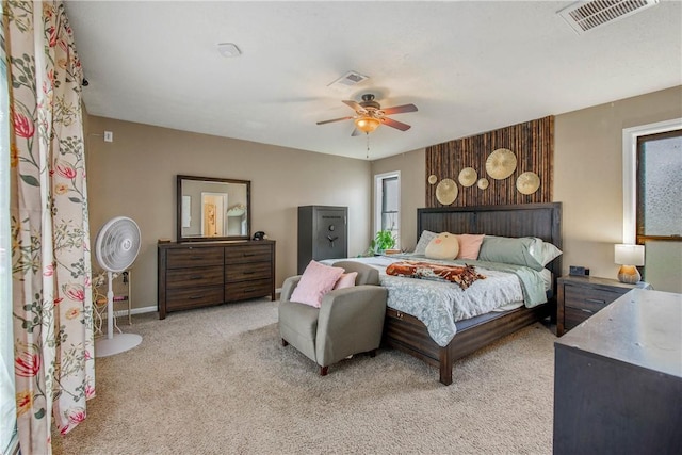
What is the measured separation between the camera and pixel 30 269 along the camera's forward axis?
1238 millimetres

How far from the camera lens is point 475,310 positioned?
2609 millimetres

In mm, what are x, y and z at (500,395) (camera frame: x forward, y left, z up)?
(2174, -1134, -1199)

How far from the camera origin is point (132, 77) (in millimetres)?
2822

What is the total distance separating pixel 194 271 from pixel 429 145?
4.19 m

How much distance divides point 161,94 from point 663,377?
13.2 ft

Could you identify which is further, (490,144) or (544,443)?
(490,144)

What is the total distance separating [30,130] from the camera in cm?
125

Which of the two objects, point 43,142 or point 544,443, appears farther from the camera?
point 544,443

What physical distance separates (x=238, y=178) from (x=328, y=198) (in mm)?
1770

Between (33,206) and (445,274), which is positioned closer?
(33,206)

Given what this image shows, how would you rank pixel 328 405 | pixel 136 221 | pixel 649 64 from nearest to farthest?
1. pixel 328 405
2. pixel 649 64
3. pixel 136 221

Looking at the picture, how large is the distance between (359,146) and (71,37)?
12.7 ft

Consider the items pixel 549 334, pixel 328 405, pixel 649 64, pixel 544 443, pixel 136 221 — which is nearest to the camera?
pixel 544 443

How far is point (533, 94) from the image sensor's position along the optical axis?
10.4 ft

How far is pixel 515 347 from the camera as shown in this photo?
9.78 ft

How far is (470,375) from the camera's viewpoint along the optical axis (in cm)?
245

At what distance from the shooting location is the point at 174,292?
393cm

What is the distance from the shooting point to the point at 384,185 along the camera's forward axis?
645 centimetres

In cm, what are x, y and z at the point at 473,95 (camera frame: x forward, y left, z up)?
(319, -138, 138)

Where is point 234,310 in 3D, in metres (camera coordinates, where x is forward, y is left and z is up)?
(4.20, 1.46, -1.14)

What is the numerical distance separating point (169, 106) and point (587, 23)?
12.8 ft

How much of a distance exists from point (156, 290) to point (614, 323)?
188 inches
